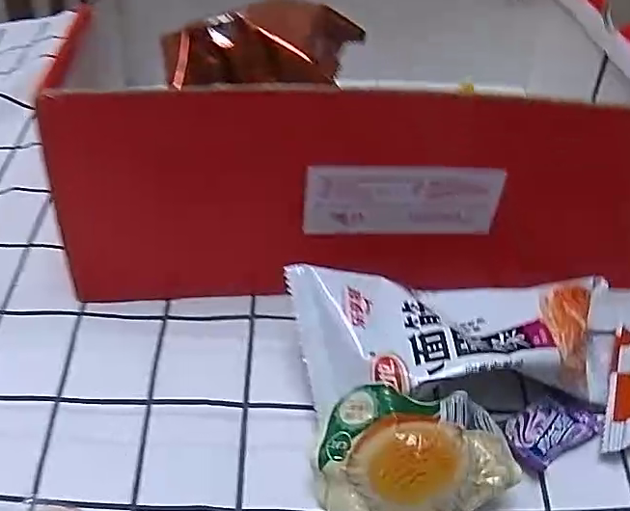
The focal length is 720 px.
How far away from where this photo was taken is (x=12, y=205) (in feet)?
1.205

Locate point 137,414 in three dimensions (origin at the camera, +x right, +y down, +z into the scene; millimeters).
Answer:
(-69, 61, 270)

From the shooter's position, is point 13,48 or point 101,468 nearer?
point 101,468

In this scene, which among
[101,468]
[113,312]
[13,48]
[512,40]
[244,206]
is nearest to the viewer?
[101,468]

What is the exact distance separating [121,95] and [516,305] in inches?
6.52

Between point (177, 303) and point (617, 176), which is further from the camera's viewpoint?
point (177, 303)

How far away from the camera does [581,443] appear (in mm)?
271

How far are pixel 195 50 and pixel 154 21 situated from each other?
0.482 feet

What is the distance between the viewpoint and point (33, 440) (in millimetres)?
258

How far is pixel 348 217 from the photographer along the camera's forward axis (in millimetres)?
293

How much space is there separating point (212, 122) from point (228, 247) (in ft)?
0.207

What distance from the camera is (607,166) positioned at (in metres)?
0.284

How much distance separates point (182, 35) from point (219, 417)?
0.167 m

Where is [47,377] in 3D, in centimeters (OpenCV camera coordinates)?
(-11.1, 4.8, 28.2)

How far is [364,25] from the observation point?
1.485 ft

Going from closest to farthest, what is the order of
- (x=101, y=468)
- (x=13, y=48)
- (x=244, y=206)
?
(x=101, y=468) → (x=244, y=206) → (x=13, y=48)

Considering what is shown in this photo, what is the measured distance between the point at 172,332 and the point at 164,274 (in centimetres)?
2.5

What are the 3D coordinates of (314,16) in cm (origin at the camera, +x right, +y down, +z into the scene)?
(0.0, -11.0, 32.0)

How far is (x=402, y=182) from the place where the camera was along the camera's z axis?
0.926 feet

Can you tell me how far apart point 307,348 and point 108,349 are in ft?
0.291

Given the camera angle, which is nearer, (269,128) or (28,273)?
(269,128)

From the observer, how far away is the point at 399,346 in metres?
0.256

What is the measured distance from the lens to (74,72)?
28.6cm
